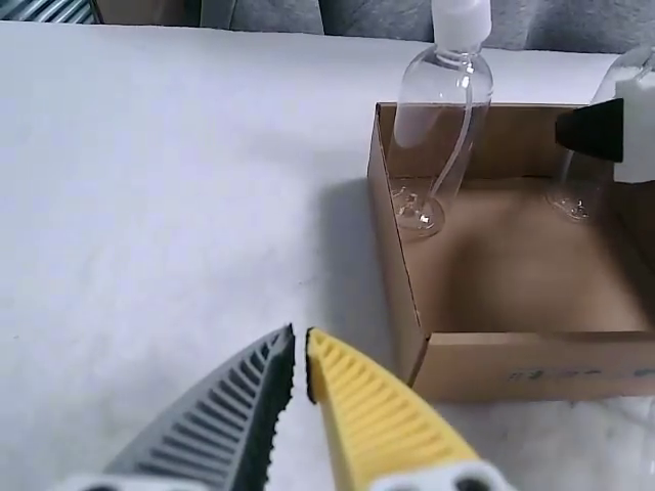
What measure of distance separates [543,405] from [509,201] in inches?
5.13

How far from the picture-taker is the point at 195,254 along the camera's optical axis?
0.26 m

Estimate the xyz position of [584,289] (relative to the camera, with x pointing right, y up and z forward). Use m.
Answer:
(0.136, -0.022, 0.246)

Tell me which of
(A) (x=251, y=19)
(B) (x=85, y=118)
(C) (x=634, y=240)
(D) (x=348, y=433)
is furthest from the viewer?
(A) (x=251, y=19)

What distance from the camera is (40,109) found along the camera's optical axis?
0.34 metres

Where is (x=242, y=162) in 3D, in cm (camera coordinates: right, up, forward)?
(-5.8, 5.7, 30.9)

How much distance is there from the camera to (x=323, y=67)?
0.39 meters

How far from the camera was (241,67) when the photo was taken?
38.9 centimetres

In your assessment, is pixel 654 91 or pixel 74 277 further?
pixel 74 277

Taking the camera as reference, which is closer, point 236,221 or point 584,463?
point 584,463

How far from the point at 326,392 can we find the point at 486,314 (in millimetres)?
151

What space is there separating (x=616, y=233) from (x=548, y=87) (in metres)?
0.17

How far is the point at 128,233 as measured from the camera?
264 millimetres

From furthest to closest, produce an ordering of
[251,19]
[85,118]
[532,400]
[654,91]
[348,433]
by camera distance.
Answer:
[251,19], [85,118], [532,400], [654,91], [348,433]

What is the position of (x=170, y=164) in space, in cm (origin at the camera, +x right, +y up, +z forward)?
(-10.5, 5.5, 30.5)

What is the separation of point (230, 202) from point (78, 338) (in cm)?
11.2

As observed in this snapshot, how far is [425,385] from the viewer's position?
0.19 m

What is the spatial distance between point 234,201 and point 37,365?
13.4 centimetres

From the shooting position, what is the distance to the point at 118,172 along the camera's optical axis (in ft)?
0.98

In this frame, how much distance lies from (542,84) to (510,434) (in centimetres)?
30.4

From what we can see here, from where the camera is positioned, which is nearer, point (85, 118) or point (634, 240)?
point (634, 240)

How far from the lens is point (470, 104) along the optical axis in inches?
8.32

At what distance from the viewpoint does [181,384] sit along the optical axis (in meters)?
0.21
